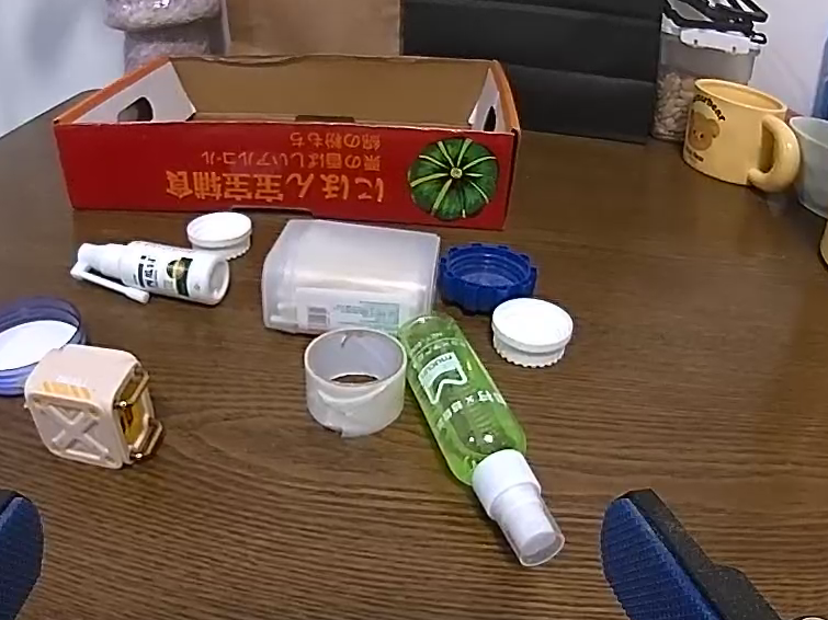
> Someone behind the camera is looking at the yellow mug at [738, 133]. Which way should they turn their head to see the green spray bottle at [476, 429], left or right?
Left
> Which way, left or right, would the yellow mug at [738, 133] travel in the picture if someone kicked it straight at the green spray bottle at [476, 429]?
Left
